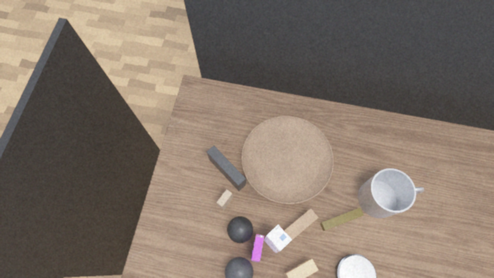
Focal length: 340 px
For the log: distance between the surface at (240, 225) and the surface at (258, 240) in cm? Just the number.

5.4

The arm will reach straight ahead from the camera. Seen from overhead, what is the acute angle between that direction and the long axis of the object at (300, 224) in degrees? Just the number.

51

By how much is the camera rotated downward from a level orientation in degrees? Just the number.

69

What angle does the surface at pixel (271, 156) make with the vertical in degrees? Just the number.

90

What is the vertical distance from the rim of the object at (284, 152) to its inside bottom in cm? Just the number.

2.1

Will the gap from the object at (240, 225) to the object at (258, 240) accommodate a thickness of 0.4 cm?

yes

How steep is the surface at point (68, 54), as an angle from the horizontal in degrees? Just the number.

90

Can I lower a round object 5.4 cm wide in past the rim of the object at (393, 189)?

yes

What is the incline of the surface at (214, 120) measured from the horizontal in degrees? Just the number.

0

